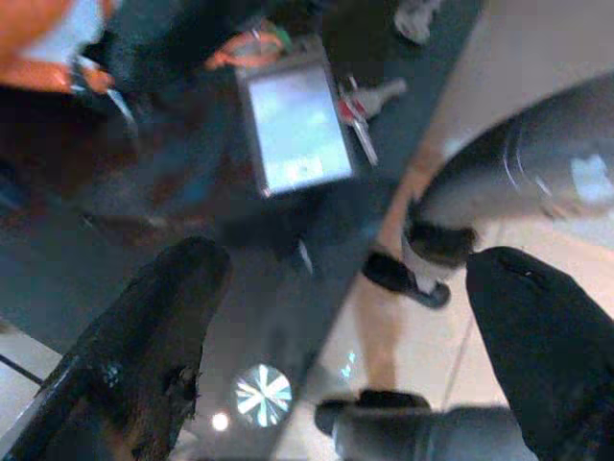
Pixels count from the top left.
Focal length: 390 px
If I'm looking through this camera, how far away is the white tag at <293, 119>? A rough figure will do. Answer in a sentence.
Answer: The camera is separated from the white tag at <293, 119> by 25 cm.
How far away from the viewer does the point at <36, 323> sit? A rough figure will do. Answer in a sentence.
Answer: The camera sees the point at <36, 323> at a depth of 23 cm.
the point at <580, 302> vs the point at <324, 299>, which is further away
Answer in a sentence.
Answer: Between the point at <580, 302> and the point at <324, 299>, the greater distance from the camera belongs to the point at <324, 299>.
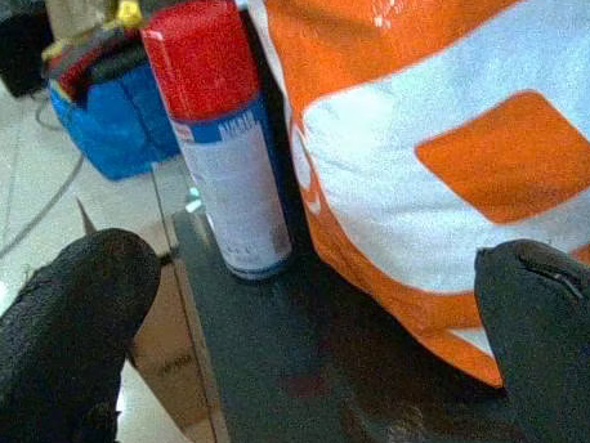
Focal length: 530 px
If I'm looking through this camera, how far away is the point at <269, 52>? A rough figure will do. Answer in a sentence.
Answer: The camera is separated from the point at <269, 52> by 26 cm.
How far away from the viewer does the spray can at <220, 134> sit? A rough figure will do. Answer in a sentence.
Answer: The camera sees the spray can at <220, 134> at a depth of 32 cm.
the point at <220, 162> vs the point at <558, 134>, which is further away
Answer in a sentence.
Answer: Between the point at <220, 162> and the point at <558, 134>, the greater distance from the camera belongs to the point at <220, 162>.
